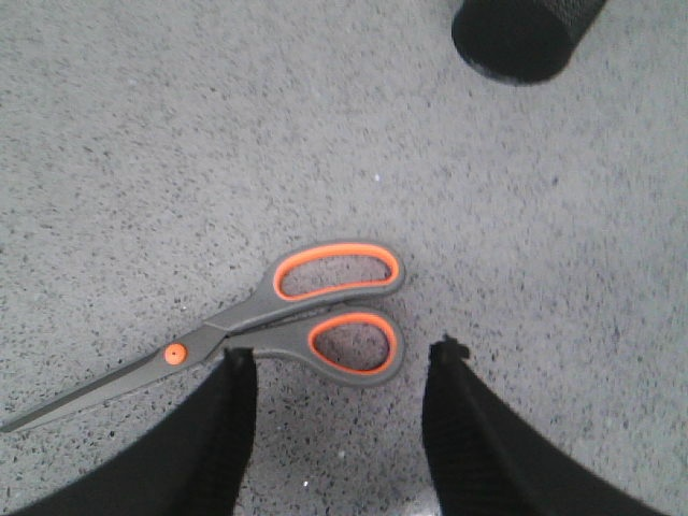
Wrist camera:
The scissors located at [291, 324] is at a depth of 10.3 inches.
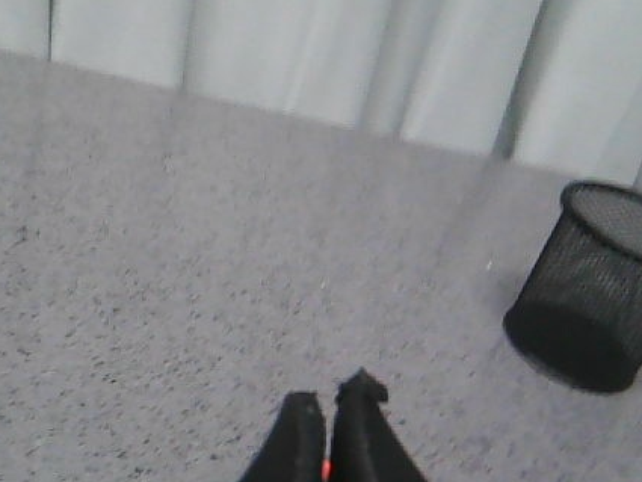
The spot at [491, 360] is at a depth of 17.0 inches.
